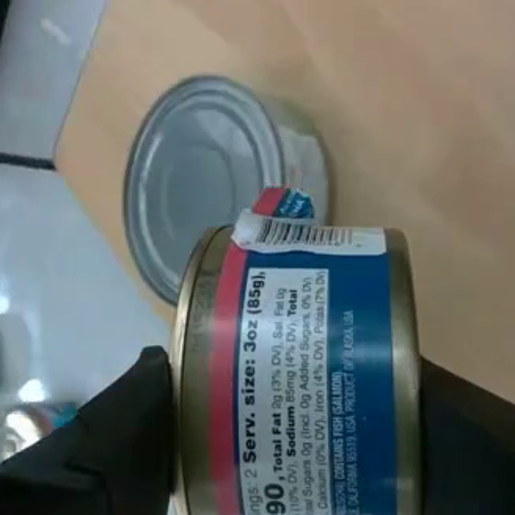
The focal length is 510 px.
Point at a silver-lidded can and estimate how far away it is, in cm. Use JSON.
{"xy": [225, 143], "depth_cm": 19.0}
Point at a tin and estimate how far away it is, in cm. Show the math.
Position in the image: (295, 352)
Edge pixels: (176, 395), (418, 395)
Apparent size = 418 - 176 = 242 px
Real size ≈ 4.0 cm
Distance = focal length × real size / apparent size = 510 × 4.0 / 242 = 8.4 cm
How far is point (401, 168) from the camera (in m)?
0.171
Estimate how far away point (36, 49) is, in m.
0.440
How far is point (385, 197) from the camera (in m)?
0.175
